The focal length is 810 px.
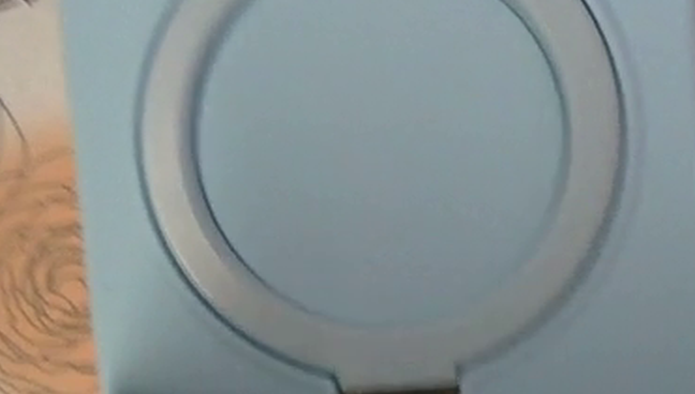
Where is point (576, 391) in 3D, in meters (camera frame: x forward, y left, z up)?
(0.096, -0.028, -0.024)

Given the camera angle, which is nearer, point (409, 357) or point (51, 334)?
point (409, 357)

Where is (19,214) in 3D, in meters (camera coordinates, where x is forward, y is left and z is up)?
(0.119, 0.043, -0.002)

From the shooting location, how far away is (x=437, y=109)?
0.307 ft

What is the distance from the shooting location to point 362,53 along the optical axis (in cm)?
9.4

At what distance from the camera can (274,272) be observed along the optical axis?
10.0 centimetres

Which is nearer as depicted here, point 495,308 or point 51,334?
point 495,308

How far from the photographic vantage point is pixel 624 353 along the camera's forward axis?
0.094m

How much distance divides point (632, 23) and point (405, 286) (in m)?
0.041

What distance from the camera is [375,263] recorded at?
97 mm

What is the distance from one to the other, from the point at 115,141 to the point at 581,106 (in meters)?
0.055

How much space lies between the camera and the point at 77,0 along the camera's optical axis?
0.102 meters

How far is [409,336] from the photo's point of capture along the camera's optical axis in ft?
0.320

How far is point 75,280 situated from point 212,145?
3.3 centimetres

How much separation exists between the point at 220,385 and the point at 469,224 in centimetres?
3.6

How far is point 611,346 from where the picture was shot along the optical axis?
9.5 cm

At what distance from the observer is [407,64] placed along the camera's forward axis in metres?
0.093

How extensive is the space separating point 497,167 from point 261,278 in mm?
31

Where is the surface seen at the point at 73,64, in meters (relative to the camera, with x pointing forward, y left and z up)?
(0.103, 0.032, 0.016)
